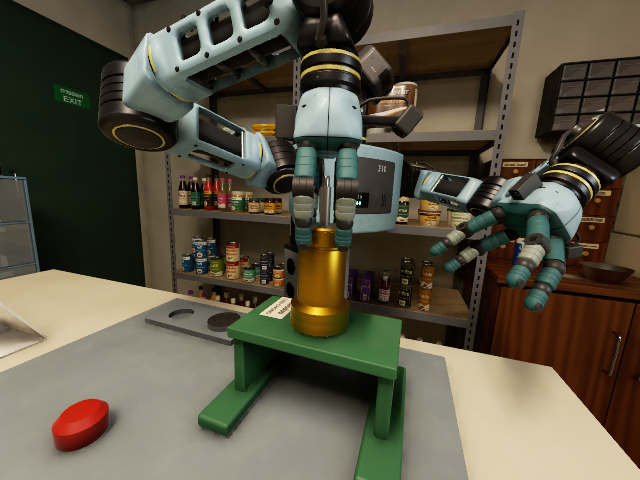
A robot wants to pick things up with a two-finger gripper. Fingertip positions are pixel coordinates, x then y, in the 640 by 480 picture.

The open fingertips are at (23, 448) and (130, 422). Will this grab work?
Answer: Yes

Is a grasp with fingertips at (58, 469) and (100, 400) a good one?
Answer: Yes

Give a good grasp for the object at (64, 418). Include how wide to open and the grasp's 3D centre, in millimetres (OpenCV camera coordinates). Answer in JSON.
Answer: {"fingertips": [[35, 451], [123, 411]], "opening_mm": 64, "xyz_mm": [-235, 188, 259]}

